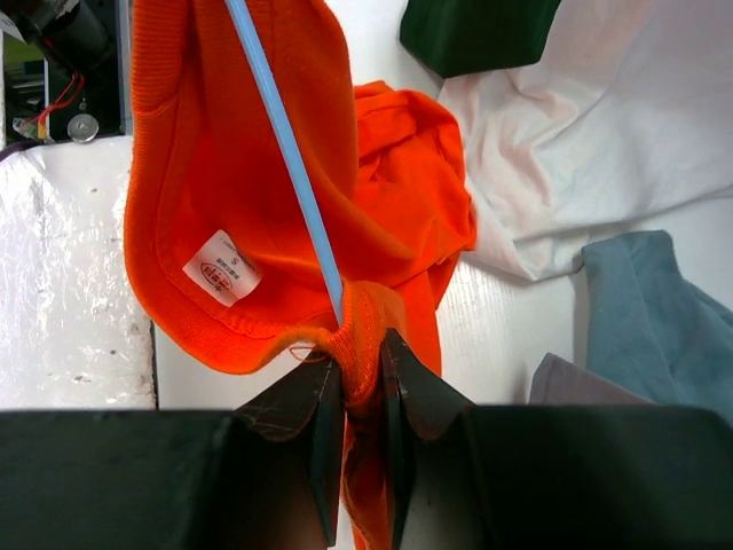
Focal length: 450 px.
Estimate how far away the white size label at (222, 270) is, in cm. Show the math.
Physical span ≈ 2.5 cm
Edges: (200, 248), (246, 294)
Span in pixels = √((246 − 200)² + (294 − 248)²) = 65 px
Depth = focal length × physical span ÷ span in pixels = 450 × 2.5 ÷ 65 = 17.3 cm
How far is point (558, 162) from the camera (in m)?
0.41
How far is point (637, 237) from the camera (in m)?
0.41
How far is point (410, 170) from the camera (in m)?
0.40
